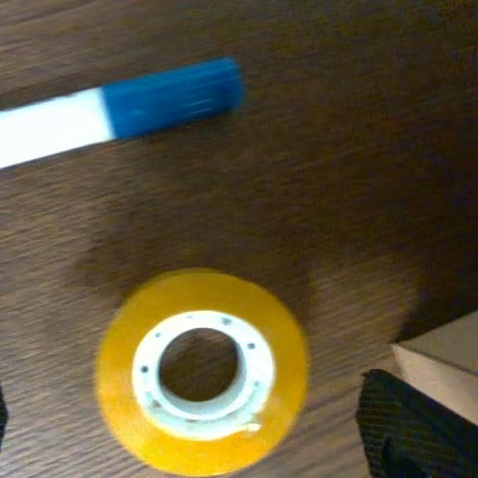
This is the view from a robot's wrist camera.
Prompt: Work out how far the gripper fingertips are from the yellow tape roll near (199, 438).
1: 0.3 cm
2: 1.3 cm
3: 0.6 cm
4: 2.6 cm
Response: 4

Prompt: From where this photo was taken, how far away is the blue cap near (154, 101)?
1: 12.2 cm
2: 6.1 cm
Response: 1

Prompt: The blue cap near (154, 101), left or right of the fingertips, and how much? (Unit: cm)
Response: Left: 0.8 cm

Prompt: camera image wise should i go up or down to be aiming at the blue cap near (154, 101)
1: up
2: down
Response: 1

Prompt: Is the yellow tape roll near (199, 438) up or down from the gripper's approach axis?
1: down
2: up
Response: 1

